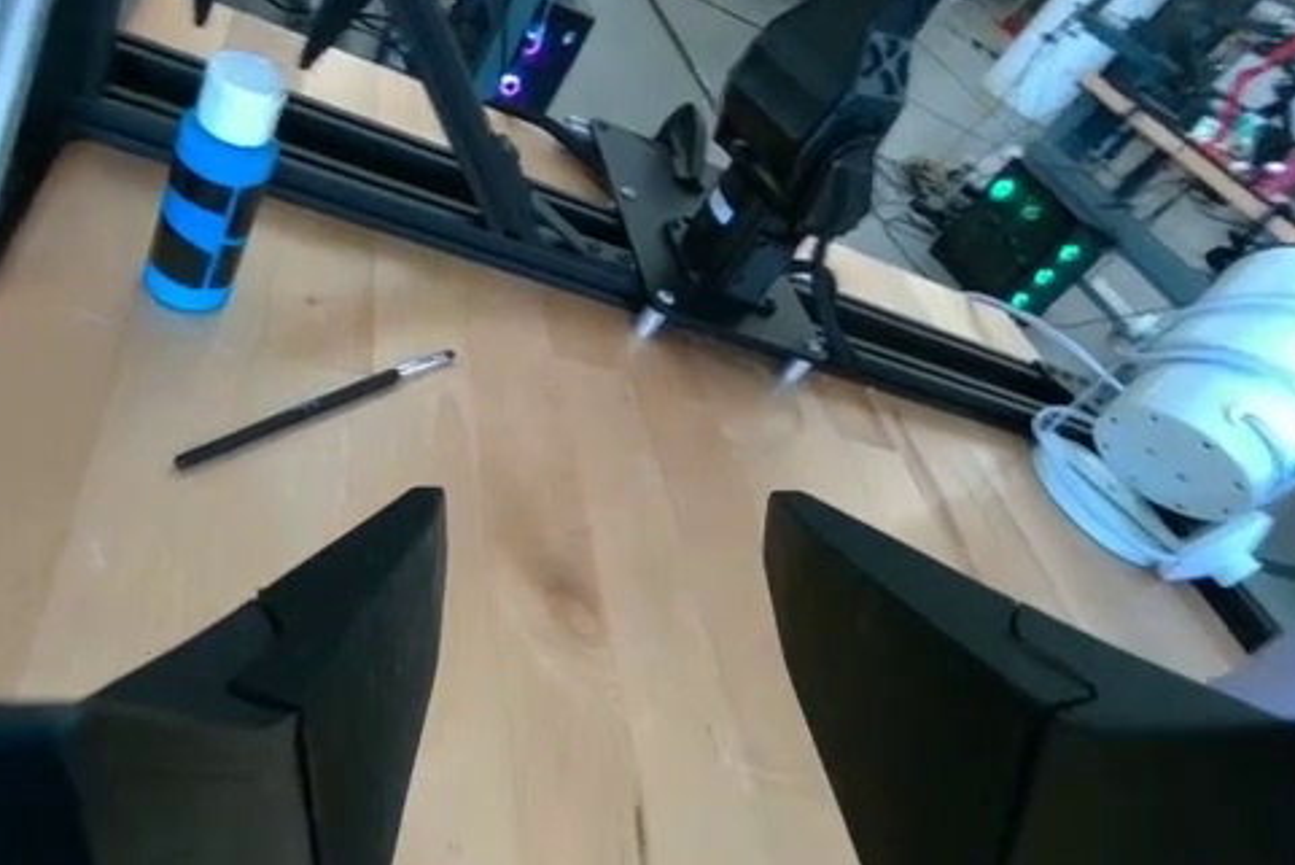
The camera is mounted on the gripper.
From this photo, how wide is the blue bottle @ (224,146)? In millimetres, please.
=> 32
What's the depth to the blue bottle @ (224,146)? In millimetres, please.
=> 301
